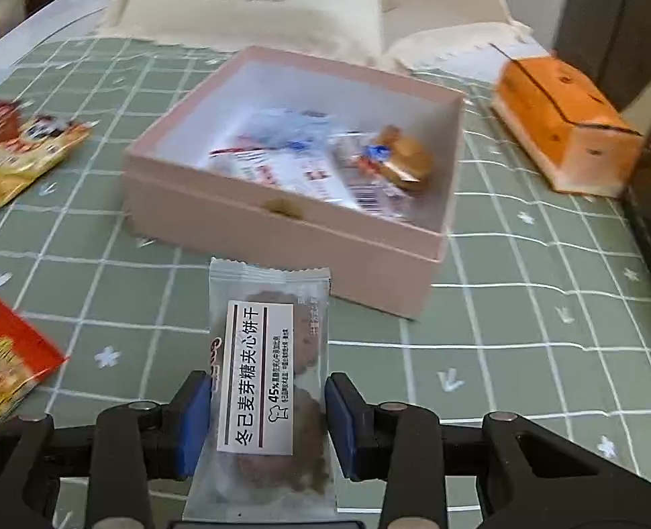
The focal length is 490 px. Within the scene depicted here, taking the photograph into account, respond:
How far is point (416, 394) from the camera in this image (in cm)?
26.9

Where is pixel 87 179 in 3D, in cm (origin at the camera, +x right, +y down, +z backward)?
(-19.2, -7.0, -37.0)

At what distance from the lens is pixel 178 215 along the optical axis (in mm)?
304

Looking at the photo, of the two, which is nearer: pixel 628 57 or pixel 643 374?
pixel 643 374

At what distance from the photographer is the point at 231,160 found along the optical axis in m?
0.372

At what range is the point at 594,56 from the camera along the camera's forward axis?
5.233ft

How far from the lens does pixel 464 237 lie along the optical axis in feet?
1.198

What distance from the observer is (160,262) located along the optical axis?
0.315 meters

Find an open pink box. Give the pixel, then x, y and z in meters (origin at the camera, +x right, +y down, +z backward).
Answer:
[286,209], at (-0.021, -0.031, -0.279)

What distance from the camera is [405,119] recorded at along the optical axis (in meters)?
0.417

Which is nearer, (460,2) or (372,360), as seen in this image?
(372,360)

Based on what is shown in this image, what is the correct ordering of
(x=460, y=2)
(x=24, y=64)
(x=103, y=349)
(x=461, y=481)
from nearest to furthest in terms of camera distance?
1. (x=461, y=481)
2. (x=103, y=349)
3. (x=24, y=64)
4. (x=460, y=2)

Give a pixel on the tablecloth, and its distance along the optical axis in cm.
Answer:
[528, 336], 30.5 cm

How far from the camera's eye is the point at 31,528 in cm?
4.8

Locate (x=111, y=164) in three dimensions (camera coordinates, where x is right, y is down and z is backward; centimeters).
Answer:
(-17.8, -8.5, -38.7)

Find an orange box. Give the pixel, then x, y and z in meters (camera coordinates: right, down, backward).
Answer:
(562, 128), at (0.213, -0.119, -0.398)

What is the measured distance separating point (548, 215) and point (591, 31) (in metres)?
1.691

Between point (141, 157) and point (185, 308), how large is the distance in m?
0.096

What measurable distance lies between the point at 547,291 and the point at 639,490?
30.0 cm

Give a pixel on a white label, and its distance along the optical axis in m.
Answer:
(270, 383), 0.130 m

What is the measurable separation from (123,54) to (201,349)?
453 millimetres
